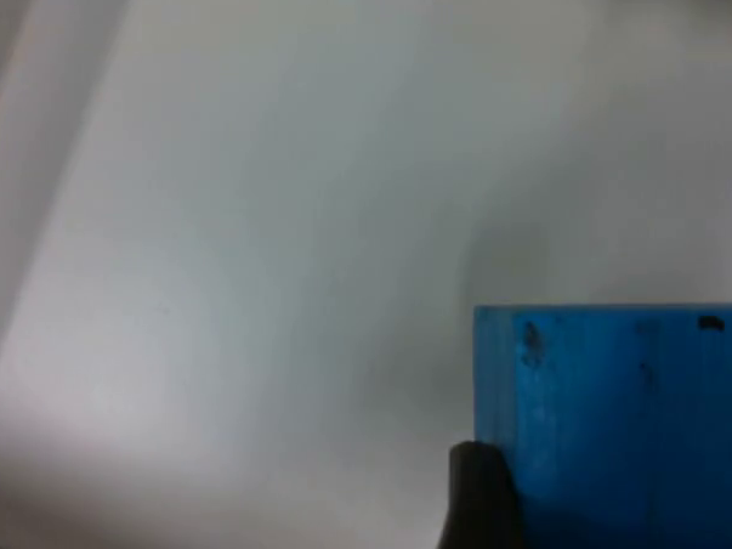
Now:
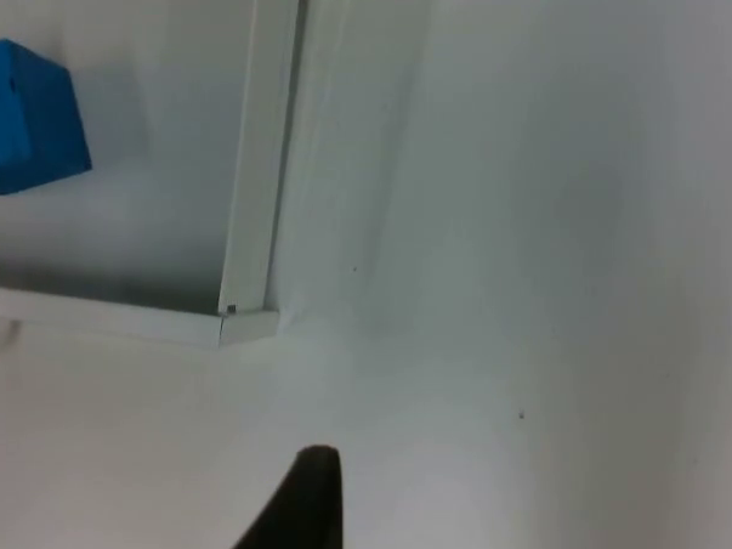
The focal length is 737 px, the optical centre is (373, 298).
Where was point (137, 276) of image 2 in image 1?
out of view
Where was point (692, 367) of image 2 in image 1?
out of view
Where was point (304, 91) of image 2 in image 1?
out of view
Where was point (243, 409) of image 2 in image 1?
out of view
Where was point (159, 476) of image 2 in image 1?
out of view
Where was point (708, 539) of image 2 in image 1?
out of view
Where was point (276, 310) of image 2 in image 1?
out of view
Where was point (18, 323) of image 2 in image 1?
out of view
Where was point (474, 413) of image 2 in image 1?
out of view
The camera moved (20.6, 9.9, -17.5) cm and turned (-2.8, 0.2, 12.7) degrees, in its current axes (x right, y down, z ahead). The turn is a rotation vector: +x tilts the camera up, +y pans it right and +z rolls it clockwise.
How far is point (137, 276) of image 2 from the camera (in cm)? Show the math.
In image 1: out of view, so can't triangulate
Estimated depth ≈ 35.8 cm
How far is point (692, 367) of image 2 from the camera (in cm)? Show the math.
In image 1: out of view, so can't triangulate
Estimated depth ≈ 31.8 cm
